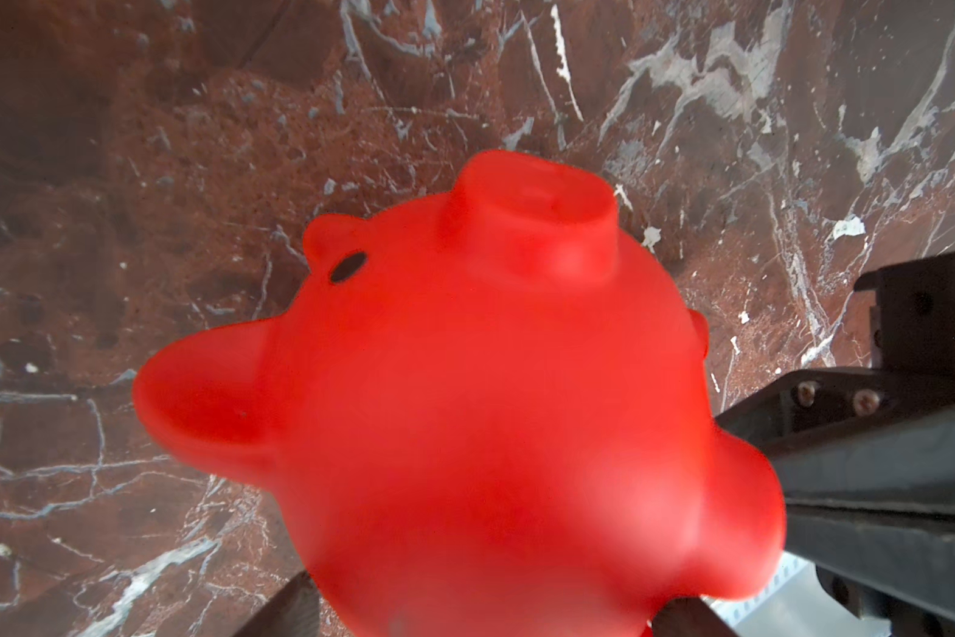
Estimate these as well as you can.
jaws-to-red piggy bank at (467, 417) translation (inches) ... 0 left, 2 up, 0 back
